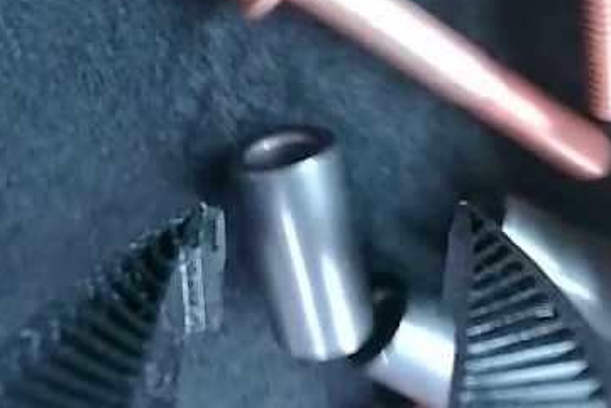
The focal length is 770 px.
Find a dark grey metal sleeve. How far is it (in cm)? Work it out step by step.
Location: (291, 215)
Endpoints: (273, 133), (322, 359)
Size in the image = sqrt((322 - 273)^2 + (359 - 133)^2) = 231 px
Actual size ≈ 4.4 cm
Depth = focal length * actual size / size in the image = 770 * 4.4 / 231 = 14.7 cm
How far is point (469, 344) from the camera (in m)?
0.09
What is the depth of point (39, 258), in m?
0.15
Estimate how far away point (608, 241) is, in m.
0.16
